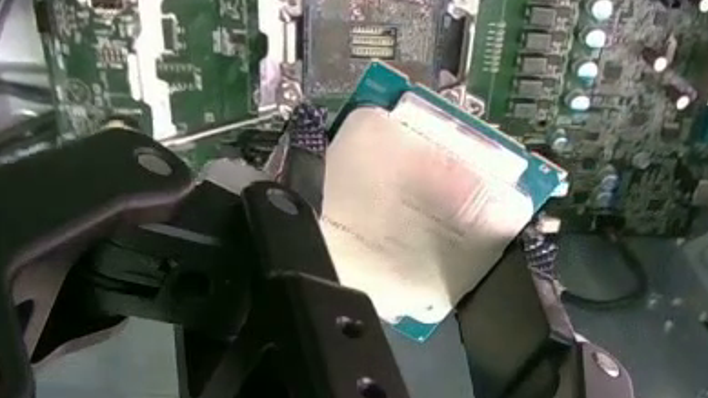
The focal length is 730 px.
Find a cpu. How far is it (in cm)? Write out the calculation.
Pixel: (430, 202)
Edge pixels: (326, 155), (498, 261)
Size in pixels = √((498 − 326)² + (261 − 155)²) = 202 px
True size ≈ 4.3 cm
Distance = focal length × true size / size in pixels = 730 × 4.3 / 202 = 15.5 cm
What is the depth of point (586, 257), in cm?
34.6
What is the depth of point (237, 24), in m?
0.305
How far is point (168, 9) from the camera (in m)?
0.302
